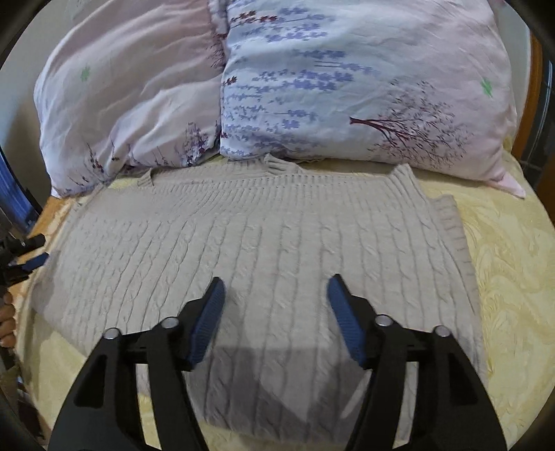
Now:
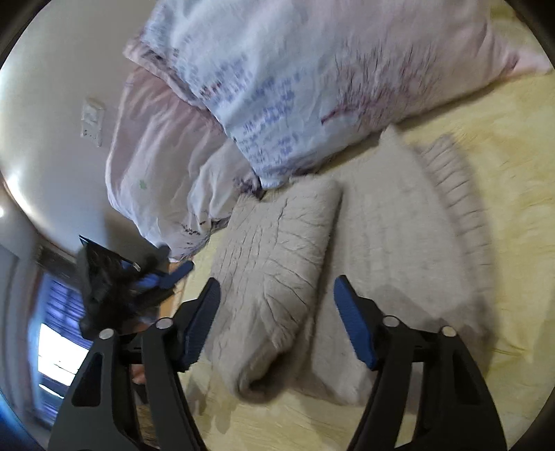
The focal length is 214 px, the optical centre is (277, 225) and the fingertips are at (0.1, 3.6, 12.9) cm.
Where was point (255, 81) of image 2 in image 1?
[323, 42]
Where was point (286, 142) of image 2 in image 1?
[297, 116]
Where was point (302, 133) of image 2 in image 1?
[323, 118]
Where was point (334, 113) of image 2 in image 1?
[370, 122]
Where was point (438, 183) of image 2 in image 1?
[446, 229]
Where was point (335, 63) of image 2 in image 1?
[405, 88]
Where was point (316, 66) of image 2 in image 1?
[390, 77]
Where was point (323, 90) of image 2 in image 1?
[379, 98]
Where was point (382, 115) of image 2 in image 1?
[402, 152]
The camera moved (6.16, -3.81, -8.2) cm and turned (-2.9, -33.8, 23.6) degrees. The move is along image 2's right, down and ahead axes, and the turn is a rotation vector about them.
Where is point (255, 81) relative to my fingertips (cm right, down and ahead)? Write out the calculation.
Same point in image 1: (323, 42)
Lens distortion: too large to triangulate
Depth by eye ~ 18.3 cm
Right of the camera ~ -2.3 cm
Down from the camera ~ -14.9 cm
From the fingertips = (right, down, depth) - fingertips = (-2.3, -14.9, 18.3) - (0.1, 3.6, 12.9) = (-2.4, -18.5, 5.4) cm
Between the fingers? no
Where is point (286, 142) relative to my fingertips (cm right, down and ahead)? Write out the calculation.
Same point in image 1: (297, 116)
Lens distortion: small
Without the rotation = (297, 116) rotated by (2.9, 33.8, -23.6) degrees = (382, 51)
Parallax in x = 382 - 286 = 96 px
Pixels from centre = 382 - 277 = 105 px
Depth = (focal length * move right - pixels from centre * move ahead) / parallax = (214 * 6.16 - 105 * (-8.2)) / 96 = (1318.24 - (-861)) / 96 = 2179.24 / 96 = 22.7 cm
Right of the camera ~ 1.0 cm
Down from the camera ~ -9.3 cm
From the fingertips = (right, down, depth) - fingertips = (1.0, -9.3, 22.7) - (0.1, 3.6, 12.9) = (0.9, -12.9, 9.8) cm
Between the fingers? no
